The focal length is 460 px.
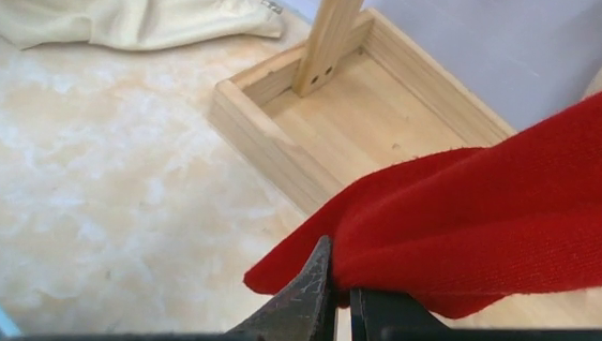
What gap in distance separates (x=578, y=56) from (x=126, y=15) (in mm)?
463

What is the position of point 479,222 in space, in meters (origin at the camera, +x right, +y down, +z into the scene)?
(0.039, 0.011, 0.096)

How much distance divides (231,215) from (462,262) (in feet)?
1.08

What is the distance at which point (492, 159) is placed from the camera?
9.4 cm

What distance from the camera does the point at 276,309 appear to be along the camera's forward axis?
8.8 centimetres

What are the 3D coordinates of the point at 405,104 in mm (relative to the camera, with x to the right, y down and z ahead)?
(123, -77, 533)

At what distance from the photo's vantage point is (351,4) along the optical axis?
1.354ft

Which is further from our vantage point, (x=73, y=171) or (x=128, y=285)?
(x=73, y=171)

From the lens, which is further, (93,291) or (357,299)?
(93,291)

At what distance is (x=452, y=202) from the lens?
100 mm

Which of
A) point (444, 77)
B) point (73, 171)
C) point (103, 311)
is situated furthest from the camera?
point (444, 77)

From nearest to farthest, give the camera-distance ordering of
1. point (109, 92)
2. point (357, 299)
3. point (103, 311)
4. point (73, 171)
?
point (357, 299) < point (103, 311) < point (73, 171) < point (109, 92)

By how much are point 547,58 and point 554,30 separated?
0.03 metres

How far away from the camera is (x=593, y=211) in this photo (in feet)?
0.26

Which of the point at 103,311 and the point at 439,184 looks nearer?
the point at 439,184

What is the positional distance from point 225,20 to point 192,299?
11.67 inches

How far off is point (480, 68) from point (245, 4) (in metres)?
0.28

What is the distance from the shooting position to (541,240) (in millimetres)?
82

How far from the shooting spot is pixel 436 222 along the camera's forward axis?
10.2cm

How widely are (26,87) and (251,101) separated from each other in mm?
187

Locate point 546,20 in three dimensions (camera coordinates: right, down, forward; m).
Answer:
(0.261, -0.159, 0.464)

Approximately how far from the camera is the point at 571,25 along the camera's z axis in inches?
17.85

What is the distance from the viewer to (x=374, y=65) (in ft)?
1.81
